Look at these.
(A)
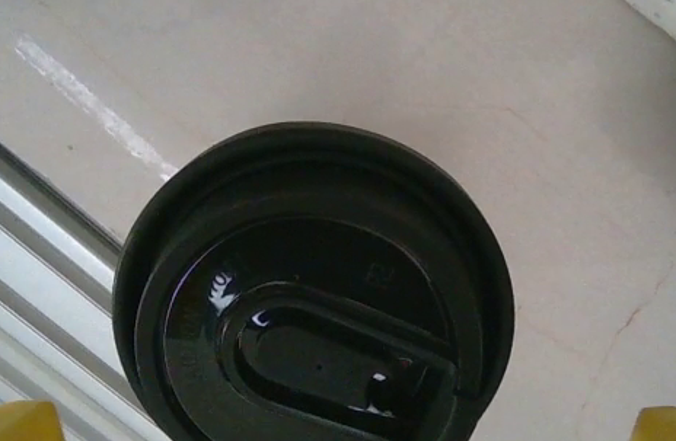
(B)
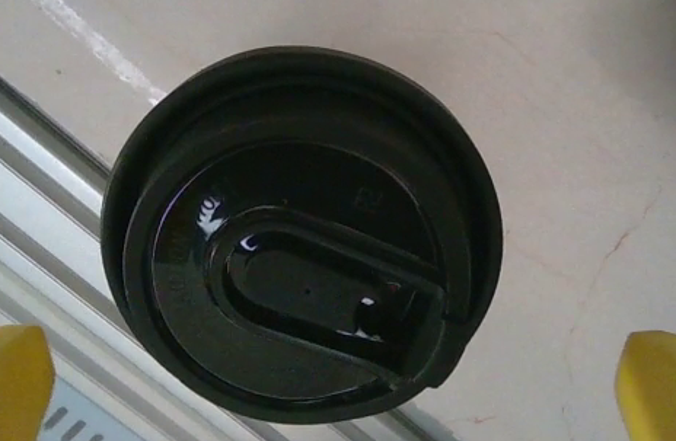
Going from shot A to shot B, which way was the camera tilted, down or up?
down
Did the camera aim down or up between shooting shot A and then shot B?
down
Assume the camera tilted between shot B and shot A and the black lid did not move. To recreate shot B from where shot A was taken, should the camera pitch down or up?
down
